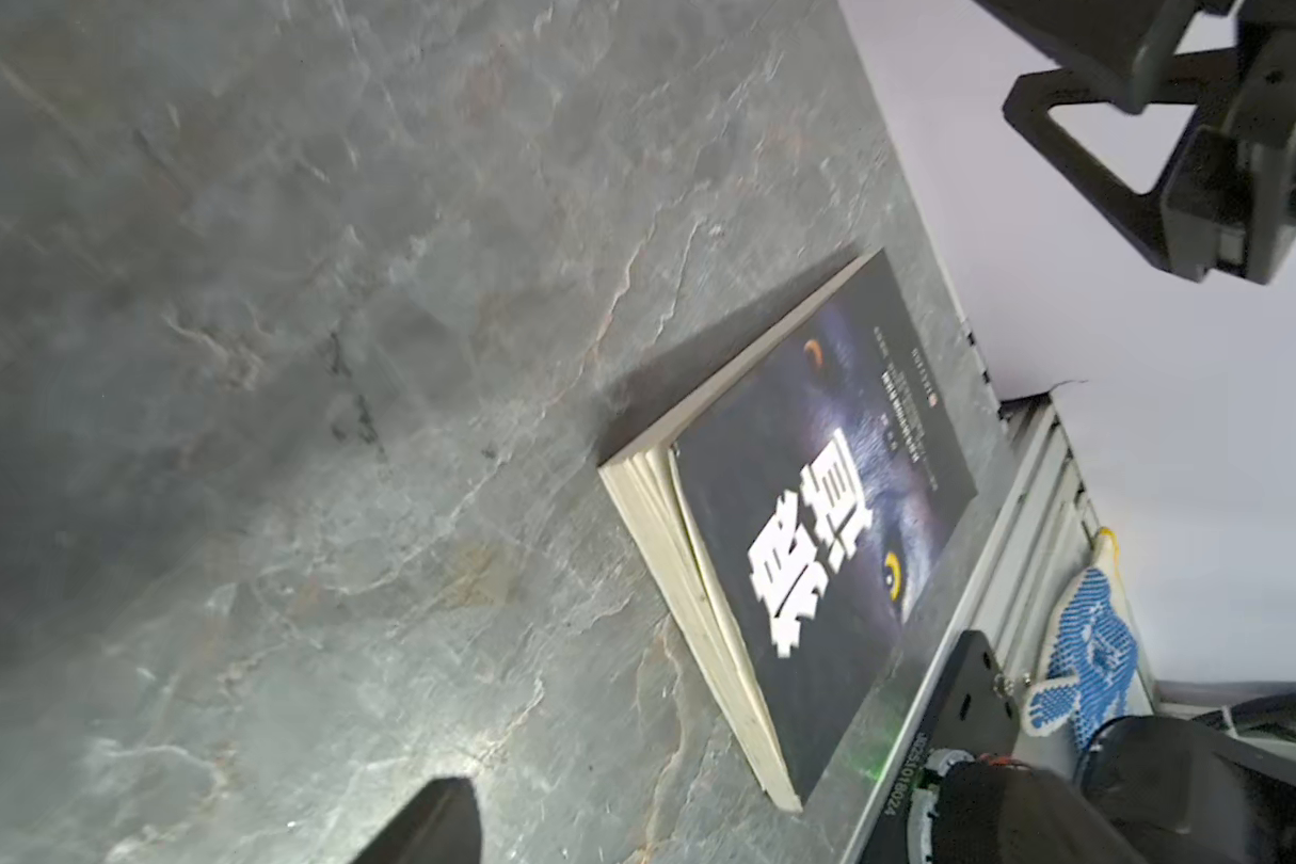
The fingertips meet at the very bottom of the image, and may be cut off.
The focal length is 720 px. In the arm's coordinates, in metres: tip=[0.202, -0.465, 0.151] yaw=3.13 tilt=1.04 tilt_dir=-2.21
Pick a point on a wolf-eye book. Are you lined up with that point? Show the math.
Wolf-eye book: at (810, 533)
Where the gripper would land, going straight down: (354, 747)
Gap right in the image ≈ 0.159 m
Gap up in the image ≈ 0.065 m
Image right, in the arm's axes = (cos(yaw), sin(yaw)) = (cos(3.13), sin(3.13)) = (-1.000, 0.012)
Image up, in the arm's axes = (-sin(yaw), cos(yaw)) = (-0.012, -1.000)
Move = gap right · image right + gap up · image up = 0.159 · (-1.000, 0.012) + 0.065 · (-0.012, -1.000) = (-0.160, -0.063) m
Target = tip + move = (0.202, -0.465) + (-0.160, -0.063) = (0.042, -0.528) m
Length of the move = √((-0.160)² + (-0.063)²) = 0.172 m
Lined up (within 0.02 m)? 0.172 ≥ 0.02, so no
